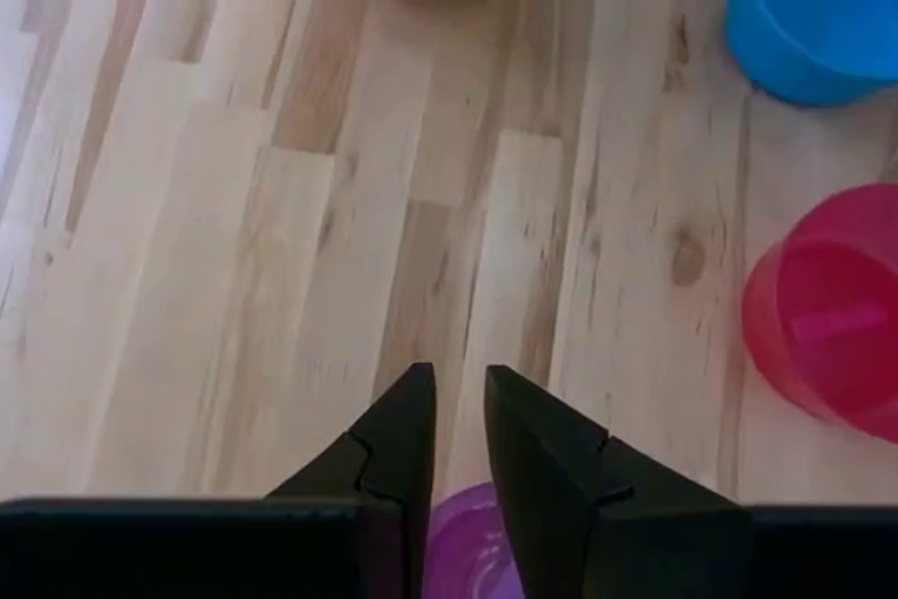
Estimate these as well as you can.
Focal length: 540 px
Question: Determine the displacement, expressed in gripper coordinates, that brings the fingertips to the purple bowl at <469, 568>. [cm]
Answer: 1.7 to the right / 15.2 down / 10.3 forward

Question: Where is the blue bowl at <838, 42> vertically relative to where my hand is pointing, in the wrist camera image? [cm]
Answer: 9.2 up

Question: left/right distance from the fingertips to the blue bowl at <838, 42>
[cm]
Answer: 23.1 to the right

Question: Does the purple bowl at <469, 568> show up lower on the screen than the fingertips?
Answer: yes

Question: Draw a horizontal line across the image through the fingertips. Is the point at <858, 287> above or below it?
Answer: above

